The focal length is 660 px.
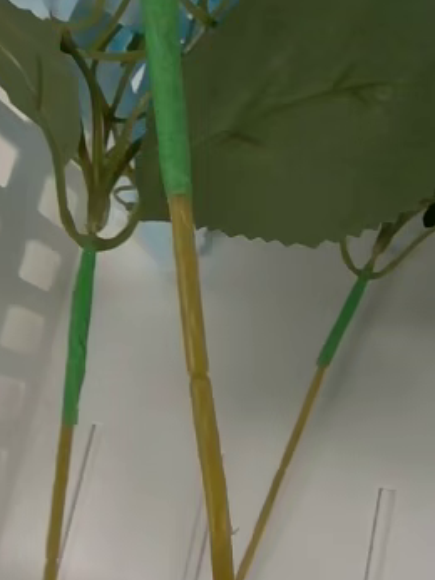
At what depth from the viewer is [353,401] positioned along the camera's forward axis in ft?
0.759

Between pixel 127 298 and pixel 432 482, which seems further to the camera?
pixel 127 298

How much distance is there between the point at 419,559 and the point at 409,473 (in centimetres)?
2.7

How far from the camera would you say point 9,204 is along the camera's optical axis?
0.749ft

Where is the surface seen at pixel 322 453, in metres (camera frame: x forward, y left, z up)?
(0.229, -0.037, -0.058)

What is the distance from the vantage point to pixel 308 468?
0.229 meters

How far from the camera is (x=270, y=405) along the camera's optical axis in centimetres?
23.8

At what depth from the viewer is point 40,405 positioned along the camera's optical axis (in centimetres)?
25.7

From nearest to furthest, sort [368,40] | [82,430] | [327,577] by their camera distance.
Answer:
[368,40], [327,577], [82,430]

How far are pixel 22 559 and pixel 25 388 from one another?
0.206ft

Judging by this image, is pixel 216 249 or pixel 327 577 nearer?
pixel 327 577

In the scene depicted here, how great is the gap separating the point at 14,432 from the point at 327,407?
0.118 metres

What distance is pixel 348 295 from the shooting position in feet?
0.790

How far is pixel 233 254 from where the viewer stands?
25.6 cm

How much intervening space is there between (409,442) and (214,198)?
0.106 metres

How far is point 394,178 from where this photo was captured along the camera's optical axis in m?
0.196

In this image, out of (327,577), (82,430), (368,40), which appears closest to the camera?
(368,40)

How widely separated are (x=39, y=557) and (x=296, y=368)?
0.118m

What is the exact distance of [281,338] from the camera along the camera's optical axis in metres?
0.243

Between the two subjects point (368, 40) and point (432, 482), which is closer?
point (368, 40)

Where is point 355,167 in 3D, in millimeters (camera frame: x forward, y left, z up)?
(196, -41, 37)

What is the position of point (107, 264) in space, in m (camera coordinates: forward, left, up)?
(0.267, 0.044, 0.010)

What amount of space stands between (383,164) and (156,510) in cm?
14.4
